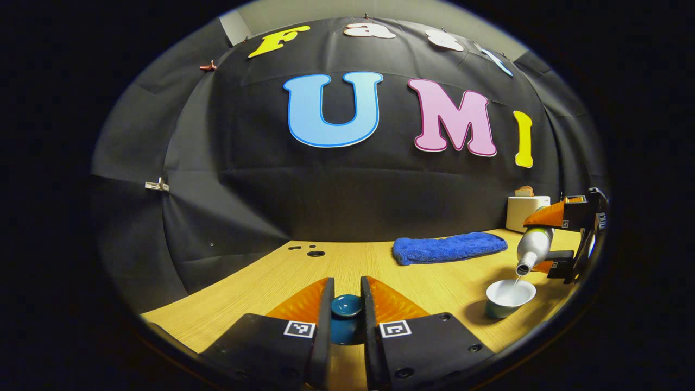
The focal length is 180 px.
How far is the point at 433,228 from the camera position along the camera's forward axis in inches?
22.37

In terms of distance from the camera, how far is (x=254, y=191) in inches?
21.92

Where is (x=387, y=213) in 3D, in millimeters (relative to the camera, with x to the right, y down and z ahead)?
(141, 50, 566)

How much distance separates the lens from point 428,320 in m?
0.06

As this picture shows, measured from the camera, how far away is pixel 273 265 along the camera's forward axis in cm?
38.0

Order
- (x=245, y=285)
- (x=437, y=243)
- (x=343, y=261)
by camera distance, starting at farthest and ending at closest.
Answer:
(x=437, y=243), (x=343, y=261), (x=245, y=285)

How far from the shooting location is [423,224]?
1.862 feet

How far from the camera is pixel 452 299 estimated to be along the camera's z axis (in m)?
0.20

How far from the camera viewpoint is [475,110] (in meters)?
0.43

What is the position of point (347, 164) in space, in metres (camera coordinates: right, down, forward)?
(0.008, -0.127, 0.525)

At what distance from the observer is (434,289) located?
0.831 feet

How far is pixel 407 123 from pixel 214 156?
68.9cm

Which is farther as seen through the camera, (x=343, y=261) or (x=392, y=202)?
(x=392, y=202)

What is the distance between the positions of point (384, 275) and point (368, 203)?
10.87 inches

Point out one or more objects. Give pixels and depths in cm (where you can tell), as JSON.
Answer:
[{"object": "lid", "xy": [346, 306], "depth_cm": 10.4}, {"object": "wooden table", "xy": [326, 269], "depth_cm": 38.4}, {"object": "blue towel", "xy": [450, 247], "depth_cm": 40.1}, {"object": "teacup", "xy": [509, 297]}]

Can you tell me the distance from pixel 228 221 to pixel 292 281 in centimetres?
38.6

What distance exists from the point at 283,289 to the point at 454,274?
1.157 feet

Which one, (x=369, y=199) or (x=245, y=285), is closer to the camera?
(x=245, y=285)
